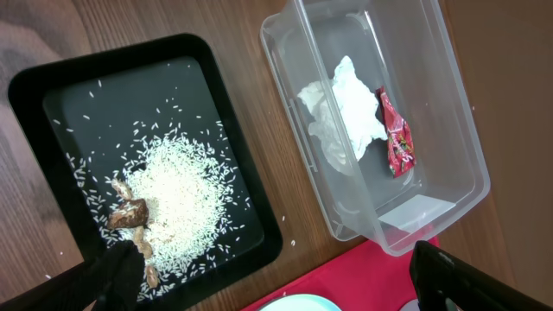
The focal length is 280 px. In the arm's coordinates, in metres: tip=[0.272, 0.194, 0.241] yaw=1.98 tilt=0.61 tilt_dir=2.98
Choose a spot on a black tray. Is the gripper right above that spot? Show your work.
Black tray: pixel (233, 137)
Where the gripper would land: (200, 192)
Gap right in the picture: about 0.037 m
Gap up in the picture: about 0.067 m
Picture right, in the arm's axes = (cos(yaw), sin(yaw)) = (cos(1.98), sin(1.98)) = (-0.398, 0.917)
Picture up, in the arm's axes = (-sin(yaw), cos(yaw)) = (-0.917, -0.398)
Move = gap right * picture right + gap up * picture up = 0.037 * (-0.398, 0.917) + 0.067 * (-0.917, -0.398) = (-0.076, 0.007) m
New position = tip + move = (0.272, 0.194) + (-0.076, 0.007) = (0.196, 0.201) m
Length of the move = sqrt((-0.076)^2 + 0.007^2) = 0.076 m
Lined up (within 0.02 m)? 0.076 >= 0.02, so no
